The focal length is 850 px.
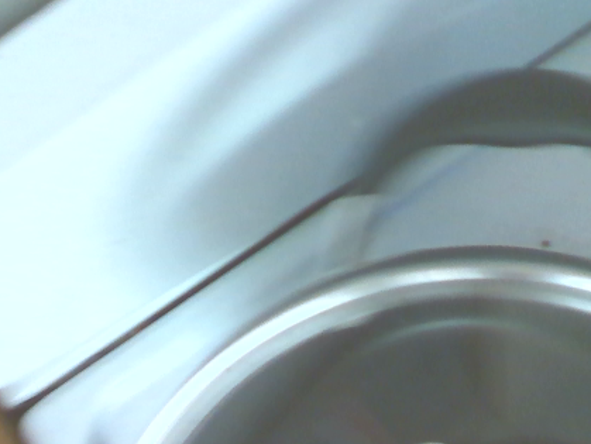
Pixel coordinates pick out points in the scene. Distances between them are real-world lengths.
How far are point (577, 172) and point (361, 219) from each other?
0.242ft

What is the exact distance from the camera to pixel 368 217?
299 mm

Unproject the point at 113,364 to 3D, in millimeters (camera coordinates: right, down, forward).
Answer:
(-65, 51, 303)

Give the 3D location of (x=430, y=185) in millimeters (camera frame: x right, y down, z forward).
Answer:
(47, -13, 298)

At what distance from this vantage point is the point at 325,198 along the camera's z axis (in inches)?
11.84

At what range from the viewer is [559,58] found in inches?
11.76

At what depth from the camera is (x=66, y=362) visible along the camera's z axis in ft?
0.993

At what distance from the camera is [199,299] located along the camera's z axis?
0.993 feet

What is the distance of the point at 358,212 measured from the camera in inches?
11.77

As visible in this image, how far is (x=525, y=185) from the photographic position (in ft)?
0.965

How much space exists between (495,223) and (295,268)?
2.77 inches

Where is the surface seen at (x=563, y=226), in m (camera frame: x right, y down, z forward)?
(0.090, 0.002, 0.291)

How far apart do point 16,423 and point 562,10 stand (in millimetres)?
235

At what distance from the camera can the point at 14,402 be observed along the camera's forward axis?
304 millimetres

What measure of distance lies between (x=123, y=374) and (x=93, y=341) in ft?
0.052

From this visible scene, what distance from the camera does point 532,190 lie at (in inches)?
11.56
